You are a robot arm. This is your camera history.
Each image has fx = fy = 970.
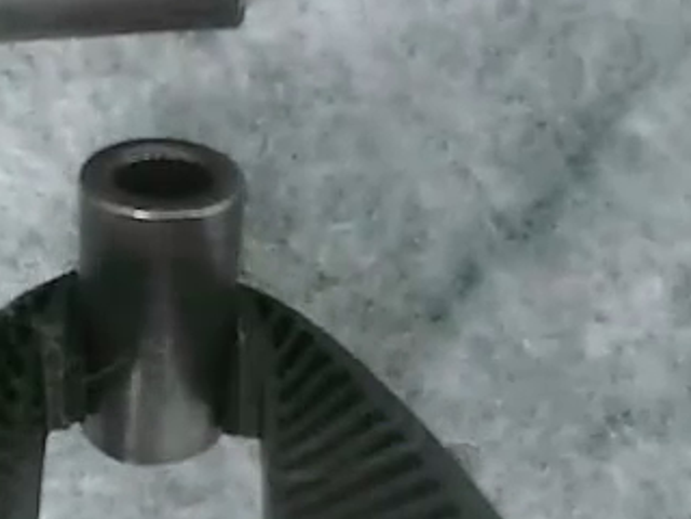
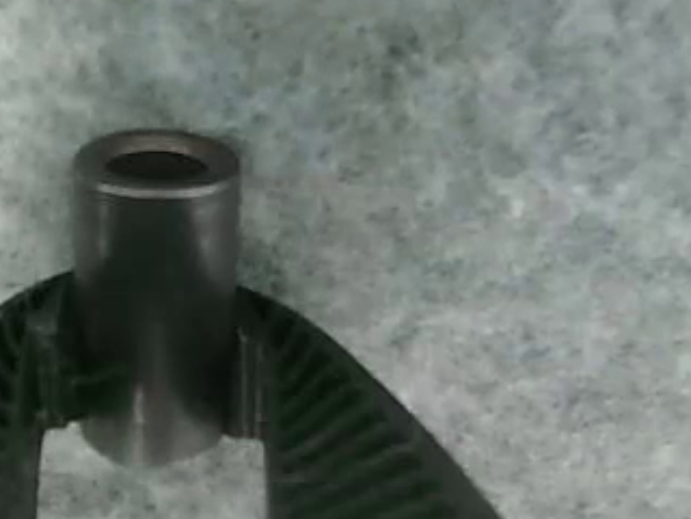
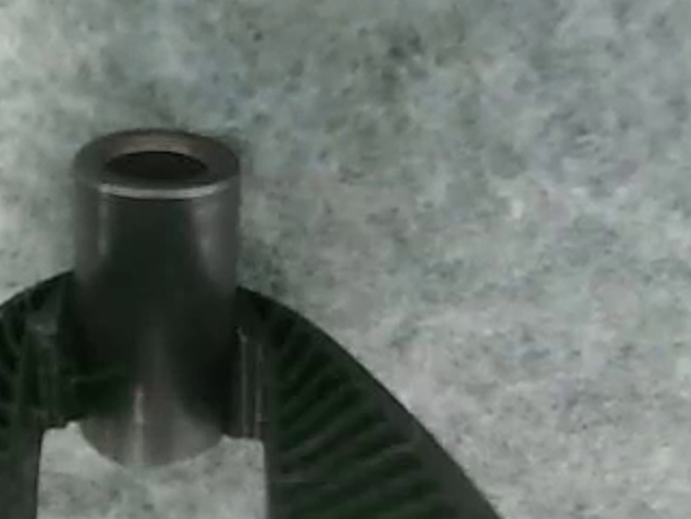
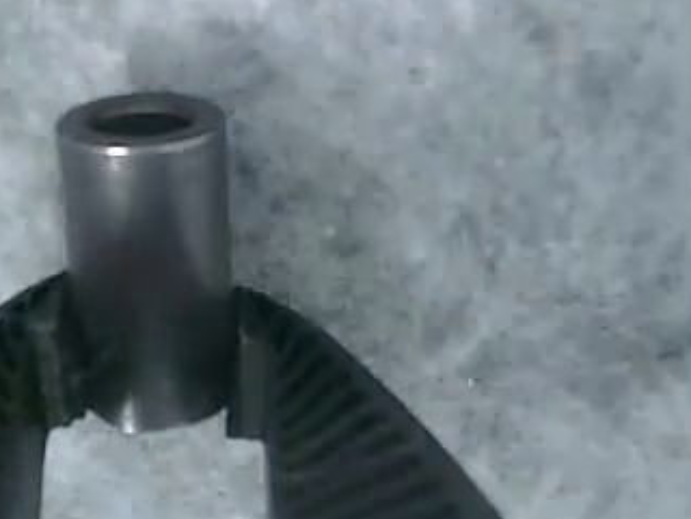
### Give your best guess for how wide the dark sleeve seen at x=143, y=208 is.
18 millimeters

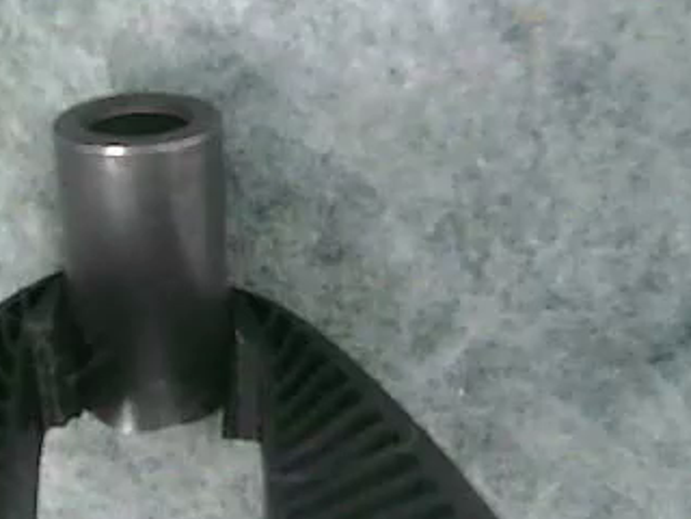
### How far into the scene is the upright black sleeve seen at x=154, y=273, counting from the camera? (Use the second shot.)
103 millimeters

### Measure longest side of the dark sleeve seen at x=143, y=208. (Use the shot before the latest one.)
38 millimeters

